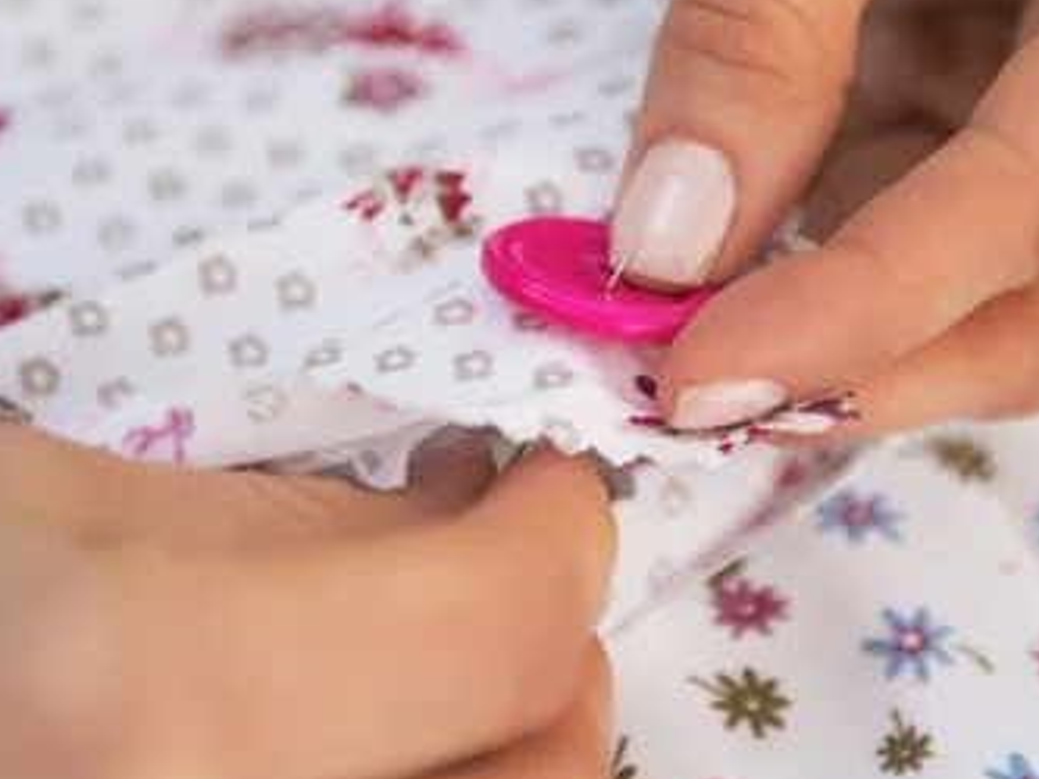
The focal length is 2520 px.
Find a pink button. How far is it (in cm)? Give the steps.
Position in the image: (580, 280)
Opposite edges: (486, 242), (686, 323)
Span in pixels = √((686 − 486)² + (323 − 242)²) = 216 px
Actual span ≈ 2.2 cm
Depth = focal length × actual span ÷ span in pixels = 2520 × 2.2 ÷ 216 = 25.7 cm
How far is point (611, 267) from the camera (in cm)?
26.4
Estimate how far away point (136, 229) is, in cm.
29.6
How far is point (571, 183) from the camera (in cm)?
28.6
